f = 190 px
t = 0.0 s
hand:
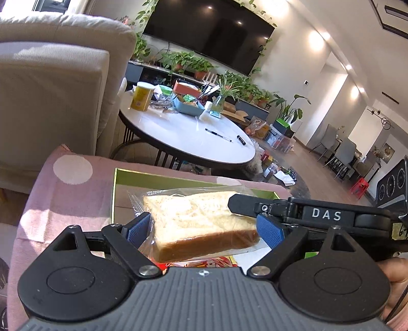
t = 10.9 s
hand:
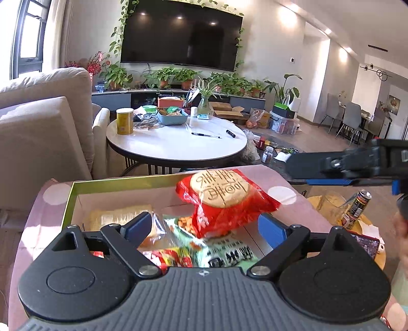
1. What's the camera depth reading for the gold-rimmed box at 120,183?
26.9 cm
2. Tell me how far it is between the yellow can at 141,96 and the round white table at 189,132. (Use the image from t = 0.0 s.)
25.0 cm
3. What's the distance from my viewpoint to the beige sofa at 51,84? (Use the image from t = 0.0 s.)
21.3 cm
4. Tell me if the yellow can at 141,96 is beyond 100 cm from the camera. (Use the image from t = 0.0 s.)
No
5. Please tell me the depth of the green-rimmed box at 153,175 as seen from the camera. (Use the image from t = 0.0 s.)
22.0 cm
